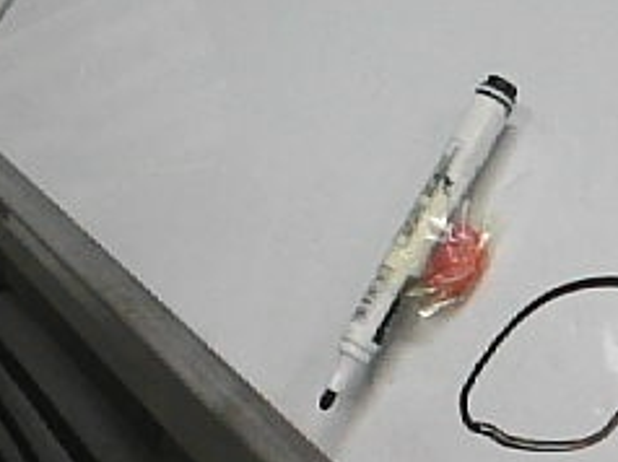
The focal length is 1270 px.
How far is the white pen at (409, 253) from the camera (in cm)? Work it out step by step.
Actual size: about 13.8 cm
Endpoints: (324, 407), (506, 81)
Apparent size = sqrt((506 - 324)^2 + (407 - 81)^2) = 373 px
Depth = focal length * actual size / apparent size = 1270 * 13.8 / 373 = 47.0 cm
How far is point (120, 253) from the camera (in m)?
0.610
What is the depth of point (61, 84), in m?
0.697
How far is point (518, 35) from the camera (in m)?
0.495
